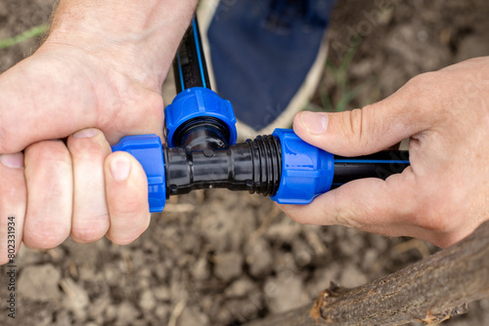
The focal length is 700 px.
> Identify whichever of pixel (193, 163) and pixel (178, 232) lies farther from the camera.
pixel (178, 232)
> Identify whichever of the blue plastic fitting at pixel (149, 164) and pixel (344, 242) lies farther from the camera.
pixel (344, 242)
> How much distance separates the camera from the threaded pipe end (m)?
approx. 0.365 m
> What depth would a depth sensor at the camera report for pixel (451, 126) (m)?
approx. 0.356 m
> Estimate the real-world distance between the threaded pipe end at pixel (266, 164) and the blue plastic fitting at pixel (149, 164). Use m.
approx. 0.062 m
